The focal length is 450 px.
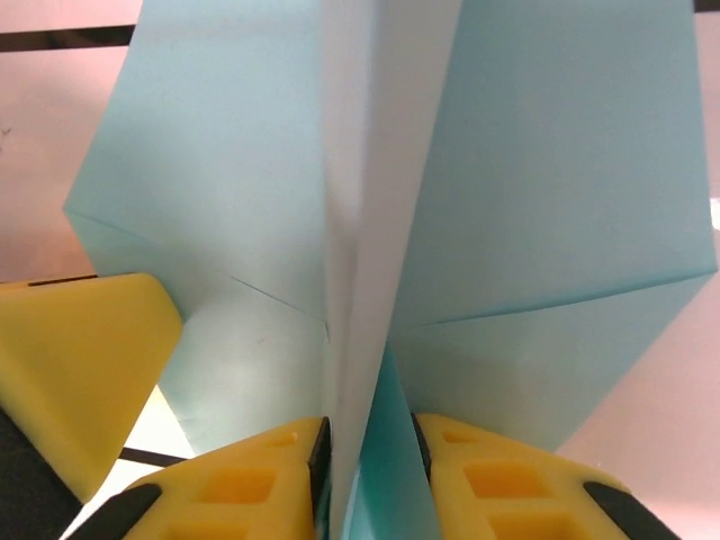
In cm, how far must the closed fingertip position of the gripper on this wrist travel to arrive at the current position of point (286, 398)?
2.1

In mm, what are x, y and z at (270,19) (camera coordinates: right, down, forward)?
(-17, -47, 82)

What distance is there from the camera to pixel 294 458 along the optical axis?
71 millimetres

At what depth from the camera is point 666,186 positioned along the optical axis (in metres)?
0.07

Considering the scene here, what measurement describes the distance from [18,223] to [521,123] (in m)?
0.12

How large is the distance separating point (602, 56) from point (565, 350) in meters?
0.05

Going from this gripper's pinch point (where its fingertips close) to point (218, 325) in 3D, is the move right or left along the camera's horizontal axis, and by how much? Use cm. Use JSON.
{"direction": "left", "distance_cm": 3.4}

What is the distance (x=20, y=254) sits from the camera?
0.363ft

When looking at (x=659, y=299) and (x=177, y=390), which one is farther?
(x=177, y=390)

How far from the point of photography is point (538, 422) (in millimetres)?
89

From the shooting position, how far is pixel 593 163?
0.08 m

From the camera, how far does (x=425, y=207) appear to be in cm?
8.2

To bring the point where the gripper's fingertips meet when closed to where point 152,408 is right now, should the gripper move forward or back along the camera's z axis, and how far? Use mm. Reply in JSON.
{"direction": "forward", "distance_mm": 18}

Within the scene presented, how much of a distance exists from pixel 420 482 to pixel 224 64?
0.275 feet

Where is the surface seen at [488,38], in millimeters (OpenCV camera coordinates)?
(22, -39, 73)

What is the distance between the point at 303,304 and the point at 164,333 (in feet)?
0.10

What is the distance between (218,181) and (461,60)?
0.174 feet

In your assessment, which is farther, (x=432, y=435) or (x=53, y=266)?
(x=53, y=266)

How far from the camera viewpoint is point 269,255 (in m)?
0.09

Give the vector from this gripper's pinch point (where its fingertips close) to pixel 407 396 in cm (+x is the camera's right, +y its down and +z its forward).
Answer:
(0.8, -0.9, 0.1)

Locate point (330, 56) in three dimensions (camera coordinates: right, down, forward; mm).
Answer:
(-5, -40, 80)

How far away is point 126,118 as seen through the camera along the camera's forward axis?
0.314 ft

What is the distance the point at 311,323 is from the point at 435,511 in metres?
0.05

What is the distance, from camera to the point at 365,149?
0.270 feet
